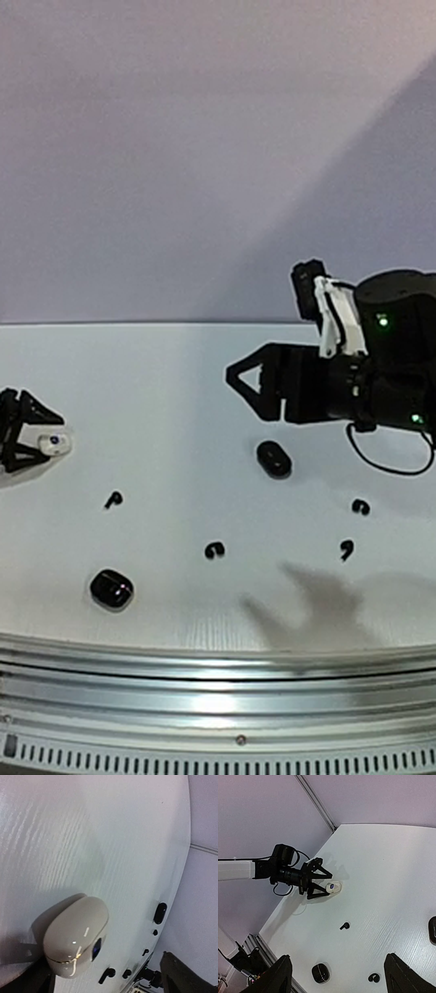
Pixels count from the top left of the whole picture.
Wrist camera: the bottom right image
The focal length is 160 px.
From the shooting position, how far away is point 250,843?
59.2cm

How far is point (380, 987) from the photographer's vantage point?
287mm

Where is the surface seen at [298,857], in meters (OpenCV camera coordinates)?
(-0.133, -0.124, 0.699)

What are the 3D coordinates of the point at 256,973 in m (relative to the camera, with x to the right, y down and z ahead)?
(-0.248, 0.308, 0.441)

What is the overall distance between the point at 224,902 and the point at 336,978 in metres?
0.538

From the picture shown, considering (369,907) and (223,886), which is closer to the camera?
(369,907)

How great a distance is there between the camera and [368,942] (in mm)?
373

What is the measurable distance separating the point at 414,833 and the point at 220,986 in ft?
3.790

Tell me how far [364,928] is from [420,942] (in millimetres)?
157

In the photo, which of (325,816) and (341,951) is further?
(325,816)

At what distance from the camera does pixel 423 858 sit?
423 mm

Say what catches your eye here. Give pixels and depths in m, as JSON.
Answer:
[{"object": "closed black oval case", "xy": [435, 930], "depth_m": 0.278}, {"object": "closed white charging case", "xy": [335, 886], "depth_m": 0.529}]

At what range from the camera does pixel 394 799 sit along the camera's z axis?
1.598ft

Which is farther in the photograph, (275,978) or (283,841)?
(283,841)

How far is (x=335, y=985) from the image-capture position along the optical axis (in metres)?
0.344

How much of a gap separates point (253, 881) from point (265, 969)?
37.3 centimetres

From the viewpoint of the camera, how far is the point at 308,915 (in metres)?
0.545

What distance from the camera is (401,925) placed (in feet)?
1.151
